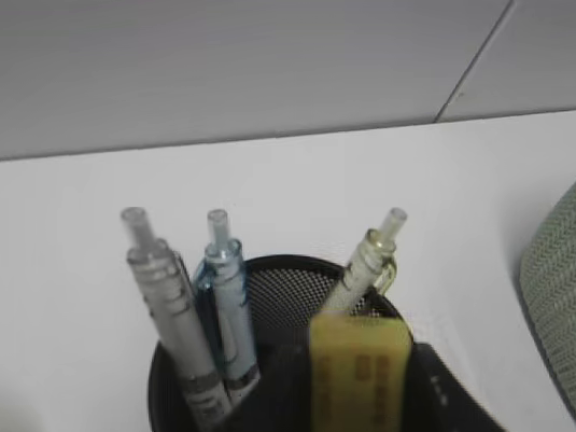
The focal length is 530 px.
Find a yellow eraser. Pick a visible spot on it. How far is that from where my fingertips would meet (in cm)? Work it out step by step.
Where the fingertips would meet: at (355, 377), depth ≈ 12.0 cm
Yellow eraser: at (357, 393), depth ≈ 10.6 cm
Forward = object depth − fingertip depth = 10.6 − 12.0 = -1.4 cm
Right of the fingertips ≈ 0.0 cm
Down from the fingertips ≈ -0.1 cm
Total distance = √(forward² + right² + down²) = √((-1.4)² + 0.0² + (-0.1)²) = 1.4 cm
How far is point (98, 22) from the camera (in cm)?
22.5
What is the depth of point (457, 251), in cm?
32.0
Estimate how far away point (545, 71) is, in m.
0.361
